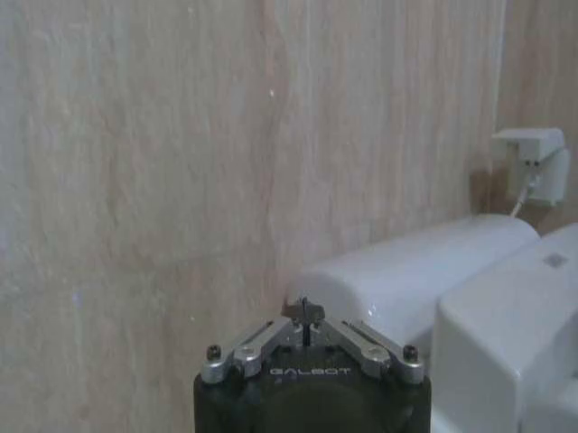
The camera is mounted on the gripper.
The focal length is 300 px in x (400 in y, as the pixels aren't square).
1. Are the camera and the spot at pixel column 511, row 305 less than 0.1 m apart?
nope
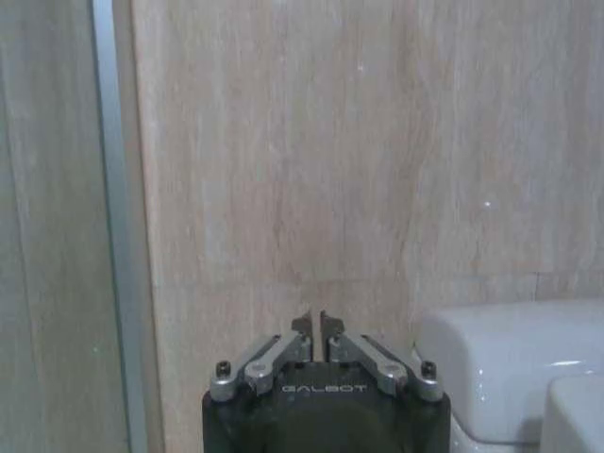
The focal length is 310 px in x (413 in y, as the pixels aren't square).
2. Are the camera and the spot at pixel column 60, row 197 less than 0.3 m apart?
nope
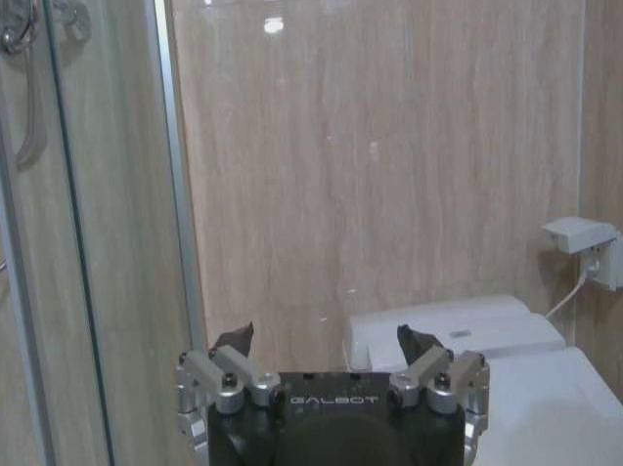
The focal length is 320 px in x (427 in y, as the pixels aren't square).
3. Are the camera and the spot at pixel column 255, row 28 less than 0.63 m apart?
nope
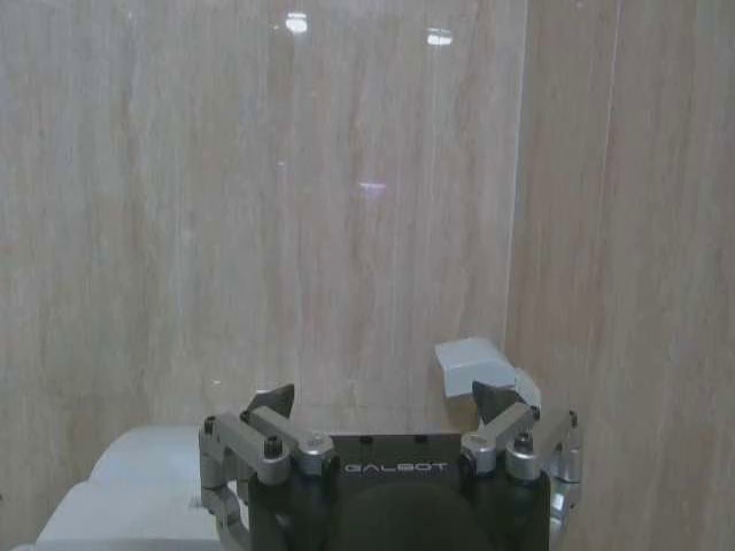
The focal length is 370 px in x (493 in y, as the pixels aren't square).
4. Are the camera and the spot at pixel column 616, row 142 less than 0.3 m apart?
nope
